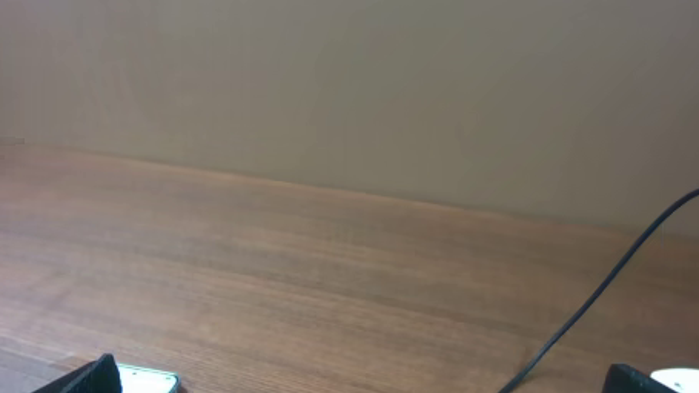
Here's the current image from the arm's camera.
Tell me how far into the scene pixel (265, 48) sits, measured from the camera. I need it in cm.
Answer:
63.1 centimeters.
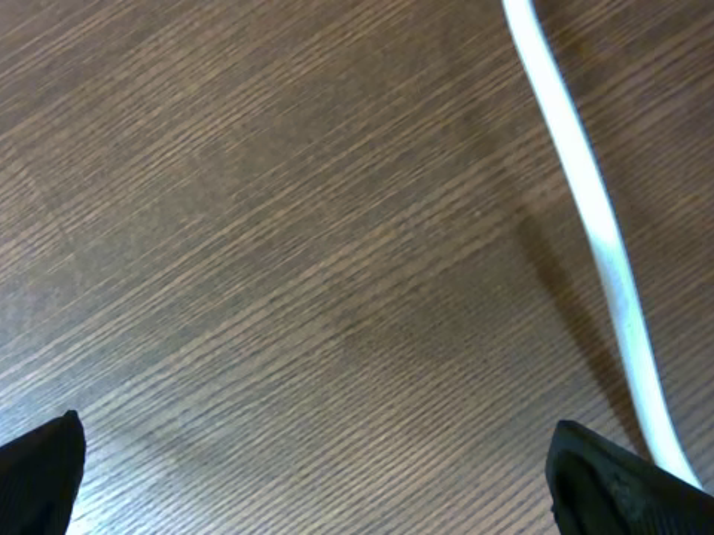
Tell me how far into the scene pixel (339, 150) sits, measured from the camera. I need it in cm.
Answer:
17.4 centimeters.
